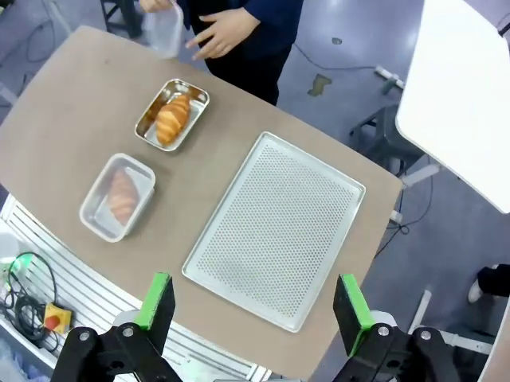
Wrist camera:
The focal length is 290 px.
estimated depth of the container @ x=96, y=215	0.639 metres
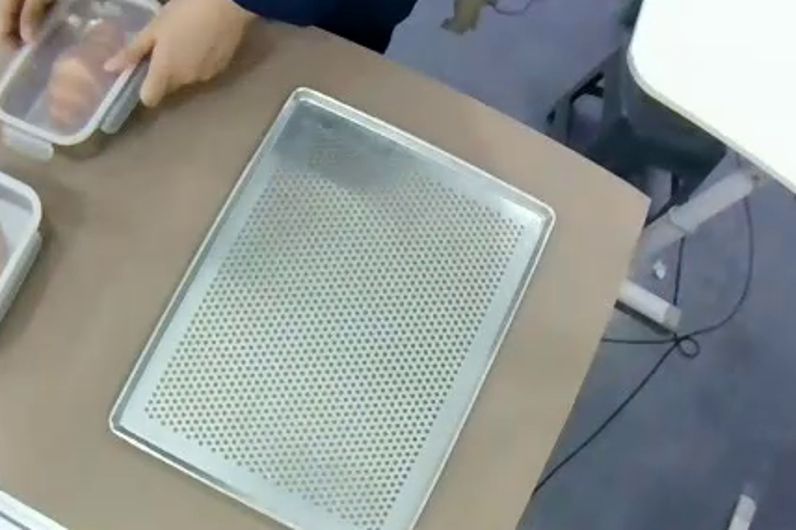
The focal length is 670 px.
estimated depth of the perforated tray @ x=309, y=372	0.650 metres
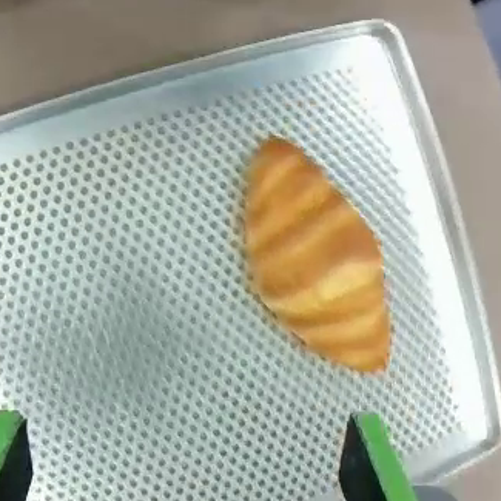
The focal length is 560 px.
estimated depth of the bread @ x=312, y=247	0.281 metres
